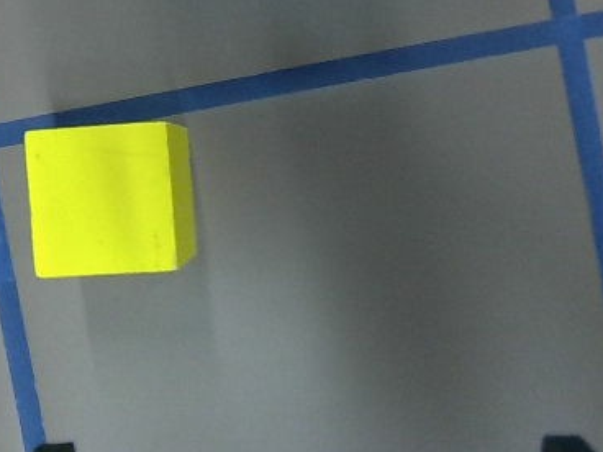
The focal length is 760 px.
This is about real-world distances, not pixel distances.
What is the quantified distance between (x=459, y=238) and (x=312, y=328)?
6.4 cm

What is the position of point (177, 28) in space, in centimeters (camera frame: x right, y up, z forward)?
(-4.7, 7.5, 28.4)

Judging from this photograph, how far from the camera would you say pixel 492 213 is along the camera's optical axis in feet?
0.937

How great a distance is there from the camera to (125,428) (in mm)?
292

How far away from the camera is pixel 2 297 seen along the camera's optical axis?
0.951 ft

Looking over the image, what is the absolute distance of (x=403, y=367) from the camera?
0.949 feet

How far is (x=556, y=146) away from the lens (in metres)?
0.284

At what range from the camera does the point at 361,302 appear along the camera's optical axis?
288mm

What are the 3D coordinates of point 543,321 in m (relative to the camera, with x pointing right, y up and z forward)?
(0.088, -0.035, 0.287)

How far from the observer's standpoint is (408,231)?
0.940 ft

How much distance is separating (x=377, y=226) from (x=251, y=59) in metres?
0.079

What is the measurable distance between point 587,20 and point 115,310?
0.675ft

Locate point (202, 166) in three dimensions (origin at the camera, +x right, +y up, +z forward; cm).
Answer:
(-3.8, 2.3, 28.6)

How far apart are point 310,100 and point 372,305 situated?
0.080 meters

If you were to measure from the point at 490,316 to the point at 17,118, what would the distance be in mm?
194

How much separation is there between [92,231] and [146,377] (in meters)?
0.076

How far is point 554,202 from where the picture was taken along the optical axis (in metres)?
0.285

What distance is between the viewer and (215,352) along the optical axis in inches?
11.42
